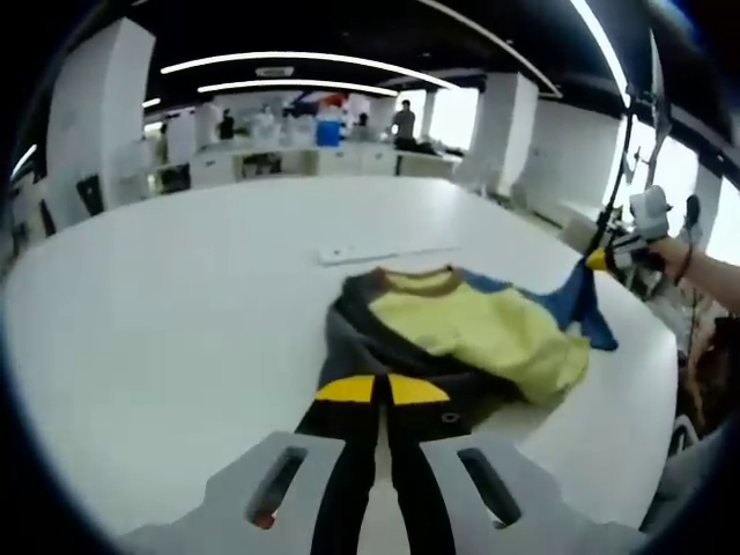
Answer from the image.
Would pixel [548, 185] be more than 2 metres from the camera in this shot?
Yep
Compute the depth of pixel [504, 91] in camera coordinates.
Roughly 3.03 metres
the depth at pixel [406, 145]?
Roughly 2.62 metres
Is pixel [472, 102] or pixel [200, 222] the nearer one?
Pixel [200, 222]
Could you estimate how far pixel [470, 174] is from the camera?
Roughly 2.33 metres
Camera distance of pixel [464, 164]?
Roughly 2.28 metres
